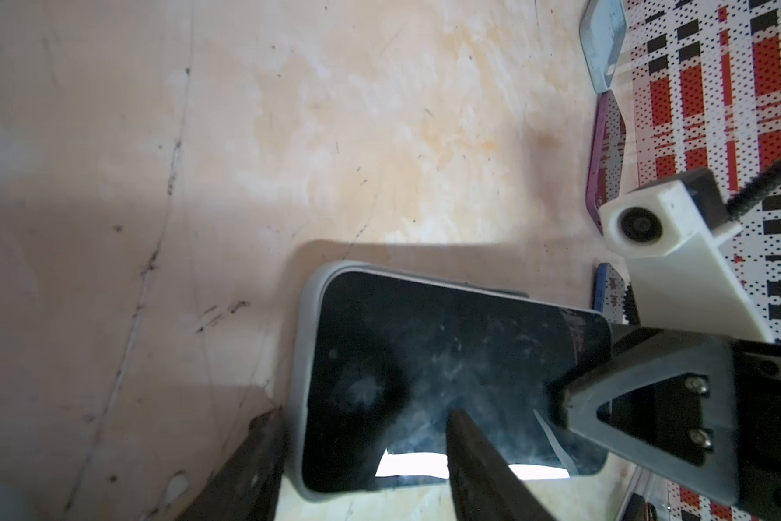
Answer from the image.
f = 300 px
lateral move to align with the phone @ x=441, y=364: Right 30 millimeters
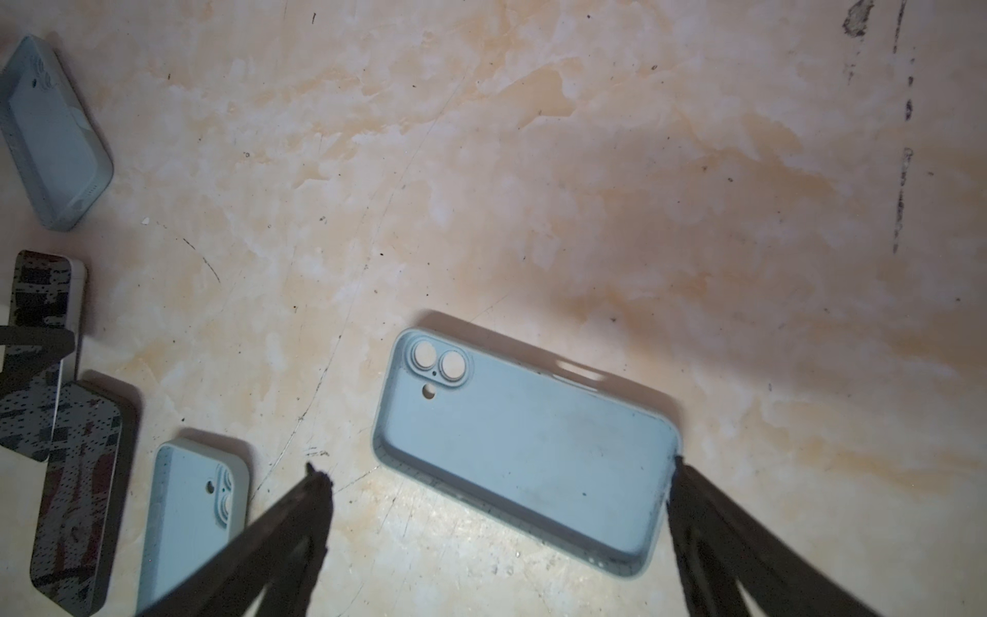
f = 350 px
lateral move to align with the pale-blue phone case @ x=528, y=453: Right 16 millimeters
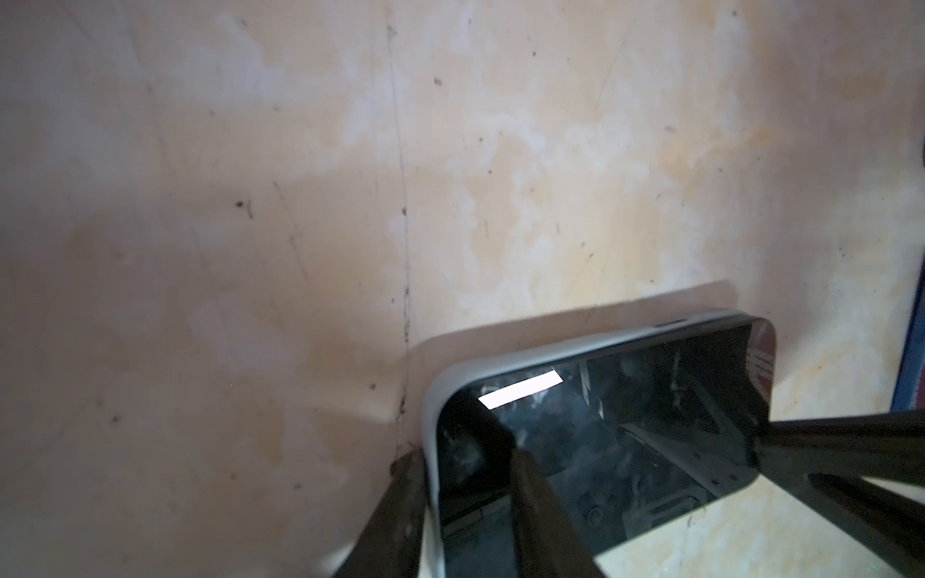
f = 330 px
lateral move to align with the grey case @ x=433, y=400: Left 10 millimeters
